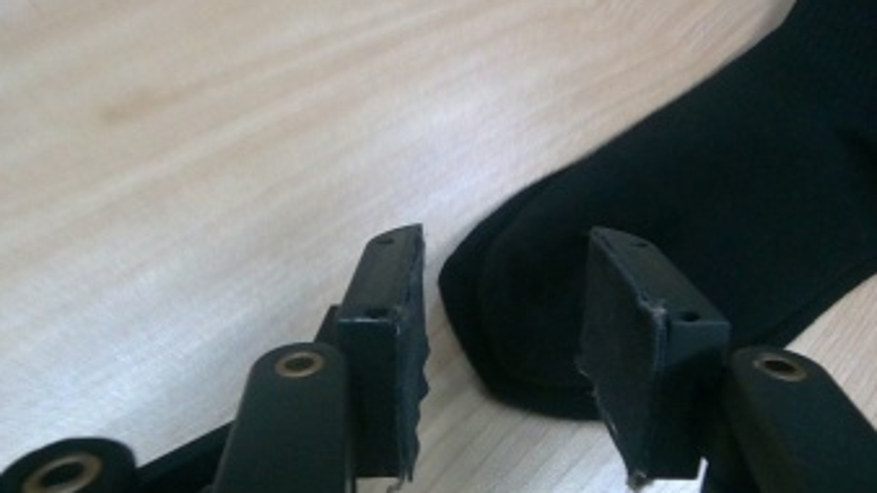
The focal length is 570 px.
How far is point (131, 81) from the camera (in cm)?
17.2
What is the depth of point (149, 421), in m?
0.134
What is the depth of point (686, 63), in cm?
21.1
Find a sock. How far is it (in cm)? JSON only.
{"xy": [795, 172], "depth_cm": 19.0}
